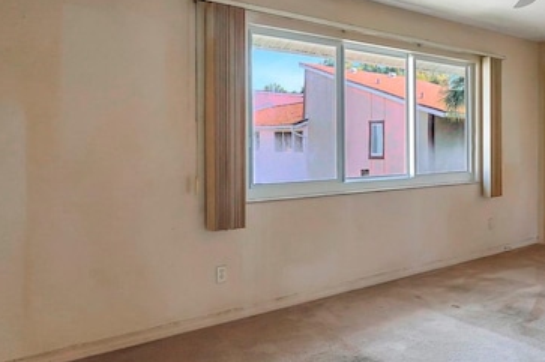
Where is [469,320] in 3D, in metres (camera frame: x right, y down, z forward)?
(1.38, 0.97, 3.35)

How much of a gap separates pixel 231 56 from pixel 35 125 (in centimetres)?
125

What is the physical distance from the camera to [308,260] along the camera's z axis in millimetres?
3918

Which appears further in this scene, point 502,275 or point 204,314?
point 502,275

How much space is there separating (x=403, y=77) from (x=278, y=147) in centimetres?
162

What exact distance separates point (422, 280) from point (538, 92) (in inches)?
118

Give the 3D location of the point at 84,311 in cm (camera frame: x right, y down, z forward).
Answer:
(-108, 76, 305)

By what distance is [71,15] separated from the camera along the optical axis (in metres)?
2.99

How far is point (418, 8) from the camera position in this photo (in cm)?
442

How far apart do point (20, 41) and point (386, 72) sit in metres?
2.91

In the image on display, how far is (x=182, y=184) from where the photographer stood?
3345mm

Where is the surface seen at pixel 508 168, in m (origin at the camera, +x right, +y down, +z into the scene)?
(2.68, -0.14, 5.44)

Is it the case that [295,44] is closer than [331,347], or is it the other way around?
[331,347]

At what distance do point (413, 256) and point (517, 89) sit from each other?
8.07 ft

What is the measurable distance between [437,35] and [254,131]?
2295 mm

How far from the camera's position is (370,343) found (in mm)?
3043

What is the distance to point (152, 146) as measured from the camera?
324 centimetres

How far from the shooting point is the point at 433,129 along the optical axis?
192 inches

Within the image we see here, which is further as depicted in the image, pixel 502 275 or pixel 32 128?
pixel 502 275

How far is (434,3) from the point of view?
4.27 metres

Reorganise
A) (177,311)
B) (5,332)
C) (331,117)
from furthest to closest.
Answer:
(331,117), (177,311), (5,332)

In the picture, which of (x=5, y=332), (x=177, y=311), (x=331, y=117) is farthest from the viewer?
(x=331, y=117)

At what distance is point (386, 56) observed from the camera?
4477mm
